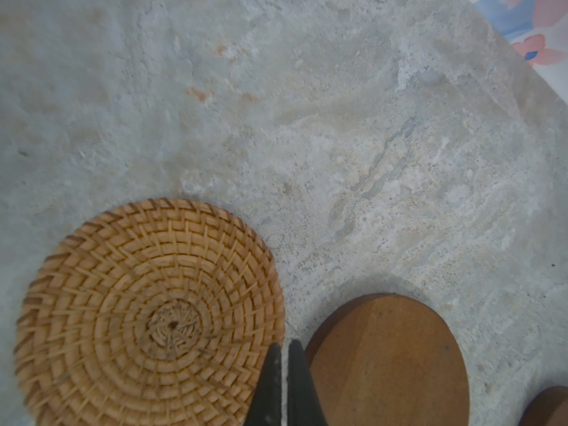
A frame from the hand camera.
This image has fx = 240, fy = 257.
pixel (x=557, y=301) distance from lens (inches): 7.2
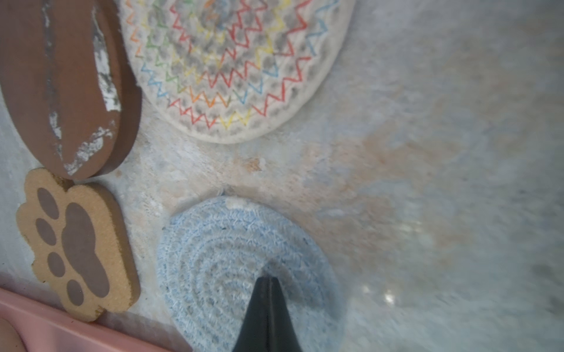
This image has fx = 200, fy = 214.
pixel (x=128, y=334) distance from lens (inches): 6.1
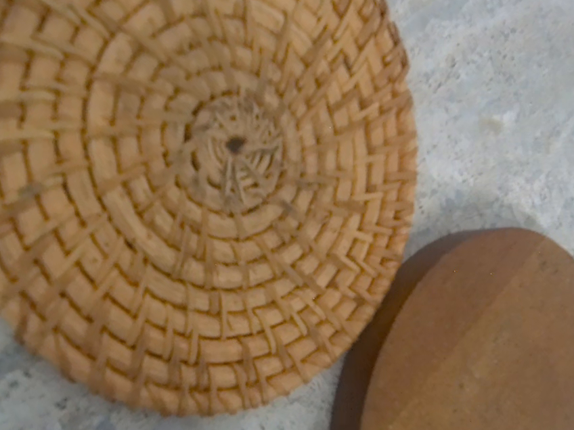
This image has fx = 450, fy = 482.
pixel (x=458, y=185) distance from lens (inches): 5.3
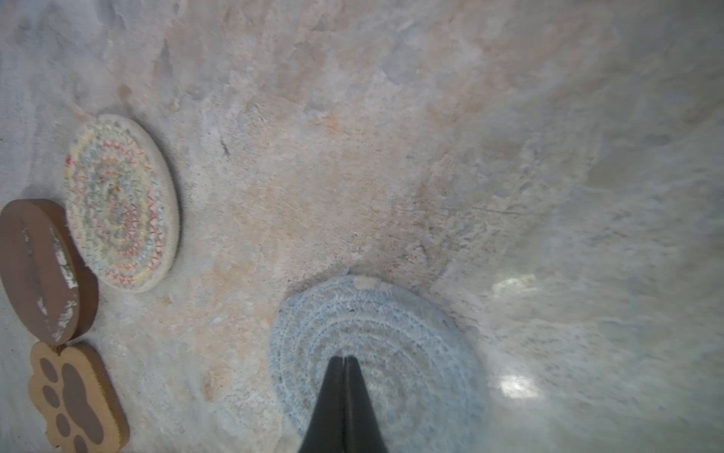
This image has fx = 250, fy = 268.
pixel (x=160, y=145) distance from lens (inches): 5.8
